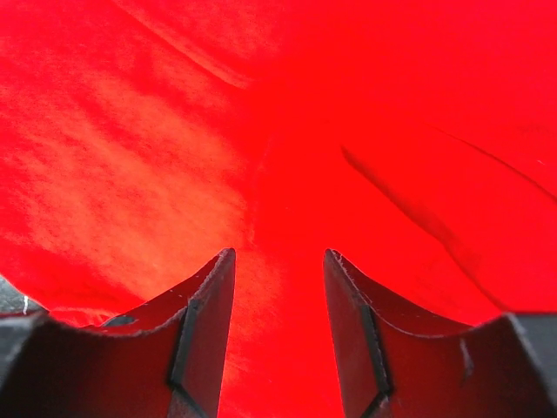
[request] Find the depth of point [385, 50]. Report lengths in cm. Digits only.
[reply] 15.2
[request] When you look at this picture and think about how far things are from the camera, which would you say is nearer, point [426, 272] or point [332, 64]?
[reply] point [332, 64]
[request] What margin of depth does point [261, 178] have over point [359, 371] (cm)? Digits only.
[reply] 9.4
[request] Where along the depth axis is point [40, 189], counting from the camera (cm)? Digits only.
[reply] 18.3
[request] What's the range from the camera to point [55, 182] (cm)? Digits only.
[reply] 18.2
